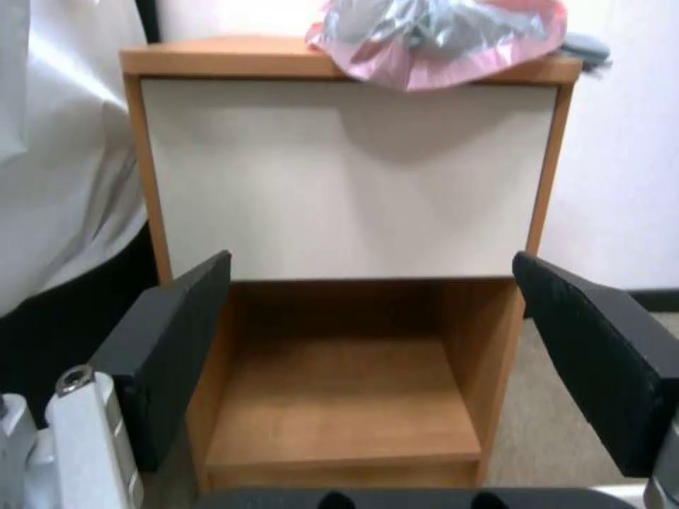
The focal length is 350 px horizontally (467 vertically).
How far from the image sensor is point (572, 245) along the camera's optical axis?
73.6 centimetres

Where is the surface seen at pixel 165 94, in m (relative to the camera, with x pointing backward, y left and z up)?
(-0.282, 0.144, 0.096)

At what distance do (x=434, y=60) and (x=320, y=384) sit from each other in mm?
408

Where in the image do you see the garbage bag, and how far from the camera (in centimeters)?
[438,35], 23.7 centimeters

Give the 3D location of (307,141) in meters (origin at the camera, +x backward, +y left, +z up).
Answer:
(-0.301, 0.029, 0.071)

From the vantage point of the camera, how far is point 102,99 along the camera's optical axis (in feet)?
1.09

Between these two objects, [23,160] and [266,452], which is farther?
[266,452]

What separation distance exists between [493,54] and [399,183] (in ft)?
0.35

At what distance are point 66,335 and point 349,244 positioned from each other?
275 millimetres

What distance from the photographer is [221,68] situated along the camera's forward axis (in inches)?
10.34

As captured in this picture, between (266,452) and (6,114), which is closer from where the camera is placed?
(6,114)

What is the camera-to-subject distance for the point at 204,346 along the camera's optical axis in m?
0.11

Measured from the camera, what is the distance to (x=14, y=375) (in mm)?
258

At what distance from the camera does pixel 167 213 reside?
0.32 metres

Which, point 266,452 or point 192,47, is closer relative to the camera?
point 192,47

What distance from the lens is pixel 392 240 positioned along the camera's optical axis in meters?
0.34

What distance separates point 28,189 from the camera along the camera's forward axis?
0.819 feet

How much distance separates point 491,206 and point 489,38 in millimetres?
123
